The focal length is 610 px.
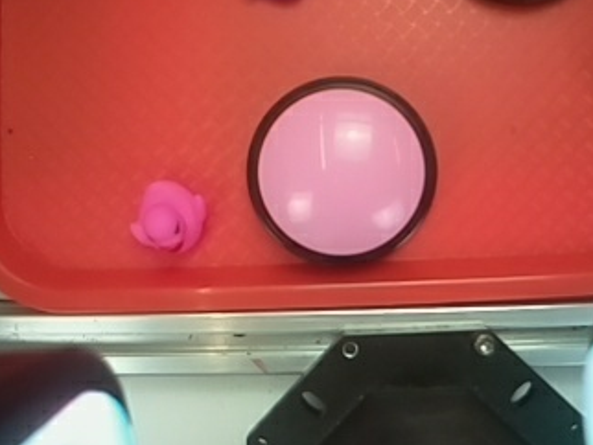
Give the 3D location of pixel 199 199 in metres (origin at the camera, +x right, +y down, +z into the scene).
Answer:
(-0.046, -0.011, 0.293)

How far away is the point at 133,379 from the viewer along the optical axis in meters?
0.311

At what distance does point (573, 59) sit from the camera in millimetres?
275

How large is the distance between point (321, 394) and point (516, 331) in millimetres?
96

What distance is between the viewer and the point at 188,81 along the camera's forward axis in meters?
0.298

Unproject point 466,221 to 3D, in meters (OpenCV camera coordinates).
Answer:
(0.081, 0.000, 0.286)

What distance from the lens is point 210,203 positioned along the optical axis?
0.984 feet

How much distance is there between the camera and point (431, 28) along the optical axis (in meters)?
0.282

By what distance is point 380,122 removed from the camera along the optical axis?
0.847ft

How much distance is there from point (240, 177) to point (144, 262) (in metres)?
0.063

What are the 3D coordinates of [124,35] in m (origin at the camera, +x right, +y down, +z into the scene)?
(-0.085, -0.092, 0.301)

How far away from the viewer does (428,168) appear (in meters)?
0.265

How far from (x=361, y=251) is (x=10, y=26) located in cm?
20.9

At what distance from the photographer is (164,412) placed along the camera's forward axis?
1.017ft

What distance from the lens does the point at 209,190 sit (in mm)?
300

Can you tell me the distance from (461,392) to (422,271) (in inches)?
2.23

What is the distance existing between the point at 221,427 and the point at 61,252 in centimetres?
11.6

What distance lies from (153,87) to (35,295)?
11.4 cm
